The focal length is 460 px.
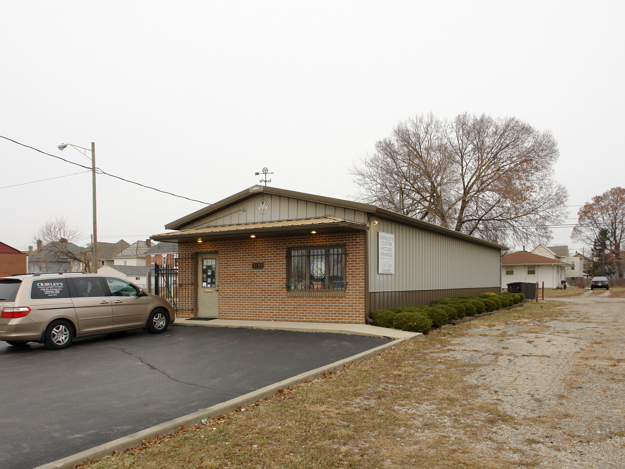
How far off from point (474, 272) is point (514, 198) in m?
12.5

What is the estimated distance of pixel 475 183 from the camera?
33144 mm

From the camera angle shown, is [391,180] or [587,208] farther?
[587,208]

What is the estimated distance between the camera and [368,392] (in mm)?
6200

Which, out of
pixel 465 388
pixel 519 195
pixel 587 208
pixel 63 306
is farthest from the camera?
pixel 587 208

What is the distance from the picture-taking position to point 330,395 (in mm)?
6062

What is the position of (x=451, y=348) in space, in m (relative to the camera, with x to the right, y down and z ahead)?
(2.91, 2.38, 9.71)

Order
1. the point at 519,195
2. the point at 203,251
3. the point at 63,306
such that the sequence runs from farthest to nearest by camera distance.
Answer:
the point at 519,195
the point at 203,251
the point at 63,306

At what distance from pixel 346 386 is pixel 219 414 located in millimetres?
2037

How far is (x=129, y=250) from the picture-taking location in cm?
7042

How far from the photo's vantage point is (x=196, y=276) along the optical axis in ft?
49.8

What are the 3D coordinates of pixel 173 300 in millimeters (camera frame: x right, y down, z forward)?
(-4722, 2233, 15760)

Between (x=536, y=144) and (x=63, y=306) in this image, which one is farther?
(x=536, y=144)

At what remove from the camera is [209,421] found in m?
4.99

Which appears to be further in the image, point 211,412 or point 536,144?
point 536,144

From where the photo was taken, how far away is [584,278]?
67.4 meters

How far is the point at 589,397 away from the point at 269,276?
928cm

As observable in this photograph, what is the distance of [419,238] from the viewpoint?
15463 mm

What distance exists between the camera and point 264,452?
412cm

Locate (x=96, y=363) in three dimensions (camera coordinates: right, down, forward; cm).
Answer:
(-371, 222, 799)

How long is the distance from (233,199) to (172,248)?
4720 centimetres

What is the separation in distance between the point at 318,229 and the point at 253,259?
107 inches

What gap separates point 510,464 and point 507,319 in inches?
516
